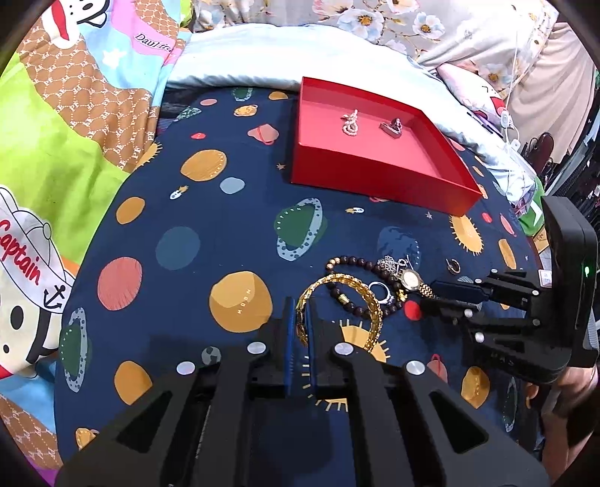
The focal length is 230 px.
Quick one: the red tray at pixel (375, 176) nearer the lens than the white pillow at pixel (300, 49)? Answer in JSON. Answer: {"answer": true}
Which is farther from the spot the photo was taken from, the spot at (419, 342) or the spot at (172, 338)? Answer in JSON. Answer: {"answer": "spot at (419, 342)"}
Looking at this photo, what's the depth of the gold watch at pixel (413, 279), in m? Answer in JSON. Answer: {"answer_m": 0.193}
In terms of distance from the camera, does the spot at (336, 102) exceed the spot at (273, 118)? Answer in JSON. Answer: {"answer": true}
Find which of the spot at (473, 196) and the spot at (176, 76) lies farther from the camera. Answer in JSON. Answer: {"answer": "spot at (176, 76)"}
